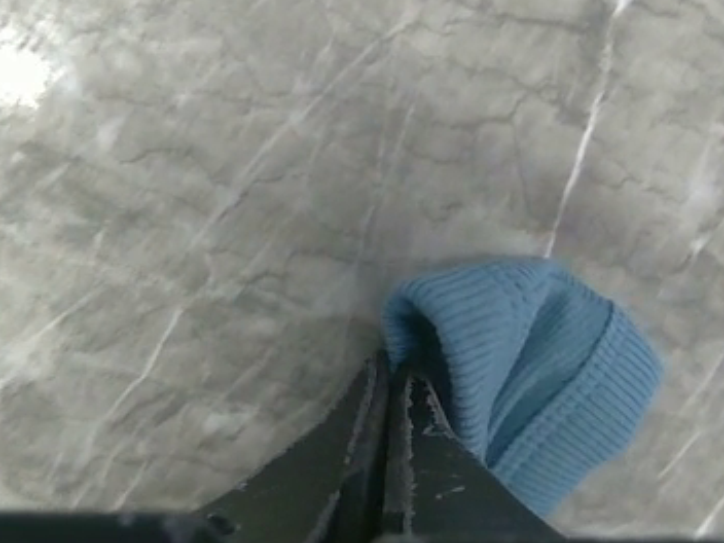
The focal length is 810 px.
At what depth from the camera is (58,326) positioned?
0.138 metres

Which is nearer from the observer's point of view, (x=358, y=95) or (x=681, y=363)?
(x=358, y=95)

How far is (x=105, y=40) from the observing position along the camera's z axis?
132 millimetres

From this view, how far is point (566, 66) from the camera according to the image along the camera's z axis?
0.501 feet

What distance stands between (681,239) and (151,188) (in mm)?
107

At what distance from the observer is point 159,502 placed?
147 millimetres

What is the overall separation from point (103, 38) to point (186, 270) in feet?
0.130

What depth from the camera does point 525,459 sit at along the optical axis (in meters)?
0.161

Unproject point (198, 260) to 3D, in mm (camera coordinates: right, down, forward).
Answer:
(-28, -2, 142)

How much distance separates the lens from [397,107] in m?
0.146

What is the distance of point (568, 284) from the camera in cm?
15.8

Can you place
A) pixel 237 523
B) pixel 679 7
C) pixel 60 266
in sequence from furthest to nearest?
1. pixel 679 7
2. pixel 60 266
3. pixel 237 523

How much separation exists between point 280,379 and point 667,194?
0.087 metres

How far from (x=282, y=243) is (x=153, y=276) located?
0.023 meters

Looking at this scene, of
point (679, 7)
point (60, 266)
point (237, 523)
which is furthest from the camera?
point (679, 7)

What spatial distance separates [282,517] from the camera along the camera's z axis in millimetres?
79

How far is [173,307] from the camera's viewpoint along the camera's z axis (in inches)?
5.58

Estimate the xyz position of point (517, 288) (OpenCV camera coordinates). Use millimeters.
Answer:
(29, 3, 149)

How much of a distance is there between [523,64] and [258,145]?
5.2 centimetres

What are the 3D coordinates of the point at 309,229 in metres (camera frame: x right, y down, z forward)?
(-0.009, -0.007, 0.146)

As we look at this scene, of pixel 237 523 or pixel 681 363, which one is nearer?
pixel 237 523

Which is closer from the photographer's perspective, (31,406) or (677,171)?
(31,406)

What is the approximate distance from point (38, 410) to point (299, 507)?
0.245 feet
